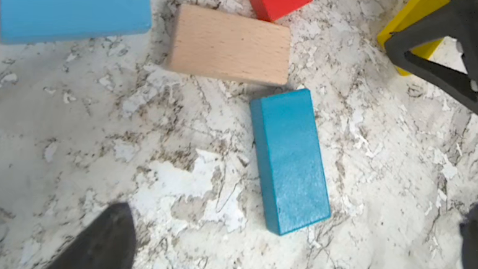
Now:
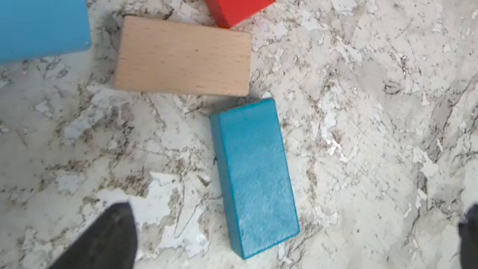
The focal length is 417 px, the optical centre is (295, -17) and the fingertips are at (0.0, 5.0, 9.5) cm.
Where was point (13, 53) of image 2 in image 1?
[83, 30]
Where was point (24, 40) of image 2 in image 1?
[94, 19]
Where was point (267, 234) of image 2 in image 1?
[301, 214]
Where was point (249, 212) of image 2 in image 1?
[285, 191]
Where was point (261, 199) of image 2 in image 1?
[297, 180]
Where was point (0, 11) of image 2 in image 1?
out of view
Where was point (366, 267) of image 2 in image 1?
[388, 259]
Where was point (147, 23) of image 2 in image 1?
[200, 11]
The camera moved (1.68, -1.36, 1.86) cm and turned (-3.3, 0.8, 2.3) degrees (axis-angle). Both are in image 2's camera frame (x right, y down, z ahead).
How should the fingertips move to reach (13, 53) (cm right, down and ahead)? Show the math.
In image 1: (83, 30)
Lens distortion: small
Corrected for the turn = (83, 30) rotated by (3.3, -0.8, -2.3) degrees = (78, 15)
Shift in x = 78 - 13 = 65 px
Pixels from centre = 78 - 295 = -217 px
Depth = (focal length * move right - pixels from centre * move ahead) / shift = (417 * 1.68 - (-217) * 1.86) / 65 = (700.56 - (-403.62)) / 65 = 1104.18 / 65 = 17.0 cm
Right of the camera: about -11.6 cm
Down from the camera: about 2.7 cm
From the fingertips = (right, down, depth) - fingertips = (-11.6, 2.7, 17.0) - (0.0, 5.0, 9.5) = (-11.6, -2.3, 7.5) cm
Would closing now pinch that exact spot? no
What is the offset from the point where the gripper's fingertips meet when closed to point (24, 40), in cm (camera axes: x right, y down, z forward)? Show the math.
In image 1: (94, 19)
Lens distortion: small
Corrected for the turn = (94, 19) rotated by (3.3, -0.8, -2.3) degrees = (89, 3)
Shift in x = 89 - 24 = 65 px
Pixels from centre = 89 - 295 = -206 px
Depth = (focal length * move right - pixels from centre * move ahead) / shift = (417 * 1.68 - (-206) * 1.86) / 65 = (700.56 - (-383.16)) / 65 = 1083.72 / 65 = 16.7 cm
Right of the camera: about -10.9 cm
Down from the camera: about 2.1 cm
From the fingertips = (right, down, depth) - fingertips = (-10.9, 2.1, 16.7) - (0.0, 5.0, 9.5) = (-10.9, -2.9, 7.2) cm
Would closing now pinch that exact spot? no
